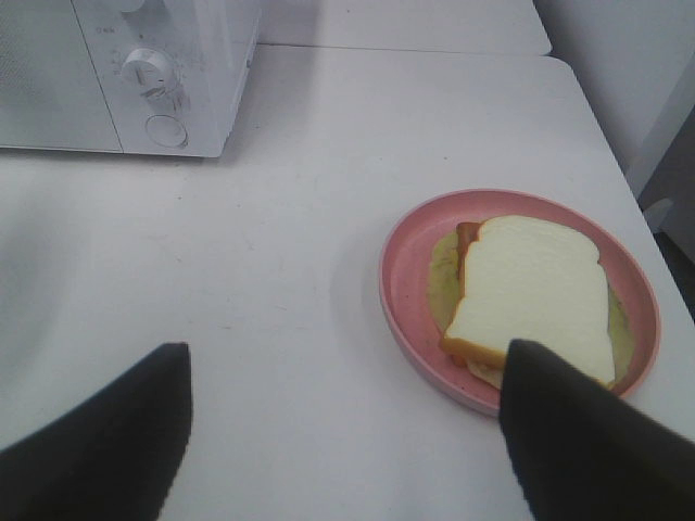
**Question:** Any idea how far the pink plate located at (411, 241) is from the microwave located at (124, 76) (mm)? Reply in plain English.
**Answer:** About 268 mm.

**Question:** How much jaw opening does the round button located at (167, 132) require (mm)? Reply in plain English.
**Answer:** Something like 37 mm.

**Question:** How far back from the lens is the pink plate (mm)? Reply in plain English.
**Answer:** Around 457 mm.

